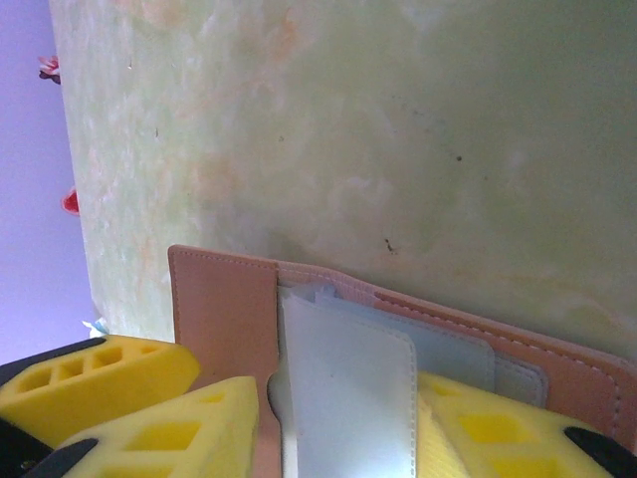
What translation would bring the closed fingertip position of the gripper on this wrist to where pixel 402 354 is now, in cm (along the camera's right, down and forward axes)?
(1.7, -1.1, -0.5)

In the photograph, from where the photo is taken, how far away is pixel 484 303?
3.46 inches

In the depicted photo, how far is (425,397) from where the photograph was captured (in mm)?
76

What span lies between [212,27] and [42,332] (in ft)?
1.740

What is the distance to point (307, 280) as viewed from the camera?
5.06 inches

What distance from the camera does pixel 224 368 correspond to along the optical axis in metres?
0.147

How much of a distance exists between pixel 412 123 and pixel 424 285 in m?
0.041

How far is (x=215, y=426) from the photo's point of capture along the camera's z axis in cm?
6.7

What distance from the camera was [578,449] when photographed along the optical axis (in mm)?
58

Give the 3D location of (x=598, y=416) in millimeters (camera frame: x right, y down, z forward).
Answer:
(51, 33, 70)

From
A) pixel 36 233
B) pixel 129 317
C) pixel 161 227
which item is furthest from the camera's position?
pixel 36 233

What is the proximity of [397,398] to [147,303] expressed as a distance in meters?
0.257

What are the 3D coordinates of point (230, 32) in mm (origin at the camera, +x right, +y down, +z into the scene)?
(-36, -83, 154)

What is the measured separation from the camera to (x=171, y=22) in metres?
0.194

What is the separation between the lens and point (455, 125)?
3.44 inches

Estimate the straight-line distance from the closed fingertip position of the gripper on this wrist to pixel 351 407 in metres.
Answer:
0.013

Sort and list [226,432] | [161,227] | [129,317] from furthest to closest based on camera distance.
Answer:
1. [129,317]
2. [161,227]
3. [226,432]

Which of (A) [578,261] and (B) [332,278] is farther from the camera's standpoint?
(B) [332,278]

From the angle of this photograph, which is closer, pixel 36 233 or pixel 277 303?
pixel 277 303

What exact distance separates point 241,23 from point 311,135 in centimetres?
6.0

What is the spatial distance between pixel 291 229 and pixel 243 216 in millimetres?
35

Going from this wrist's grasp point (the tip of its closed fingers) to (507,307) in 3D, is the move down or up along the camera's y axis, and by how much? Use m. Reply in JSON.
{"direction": "up", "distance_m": 0.022}

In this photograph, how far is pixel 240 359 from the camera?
143 mm

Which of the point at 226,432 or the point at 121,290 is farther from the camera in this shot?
the point at 121,290

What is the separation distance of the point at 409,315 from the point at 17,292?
58.1 centimetres

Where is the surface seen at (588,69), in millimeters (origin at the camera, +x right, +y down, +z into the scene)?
(47, -30, 67)

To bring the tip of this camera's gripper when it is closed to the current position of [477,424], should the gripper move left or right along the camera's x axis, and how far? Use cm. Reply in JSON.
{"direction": "right", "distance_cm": 2.7}
